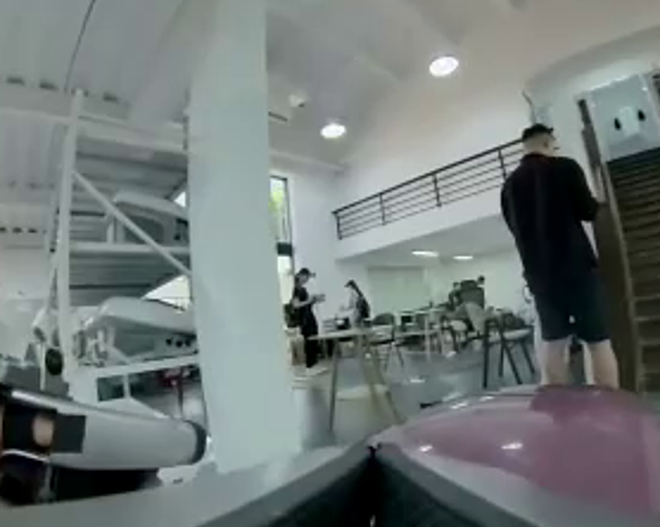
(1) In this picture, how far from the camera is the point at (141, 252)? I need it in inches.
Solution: 50.7 in
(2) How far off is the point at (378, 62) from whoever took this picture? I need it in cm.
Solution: 662.1 cm
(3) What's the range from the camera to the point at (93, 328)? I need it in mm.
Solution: 1267 mm
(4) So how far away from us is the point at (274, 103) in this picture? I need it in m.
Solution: 7.256 m
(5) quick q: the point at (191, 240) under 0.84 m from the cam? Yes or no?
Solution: No
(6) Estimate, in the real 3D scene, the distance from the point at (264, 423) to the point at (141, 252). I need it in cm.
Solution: 77.0 cm
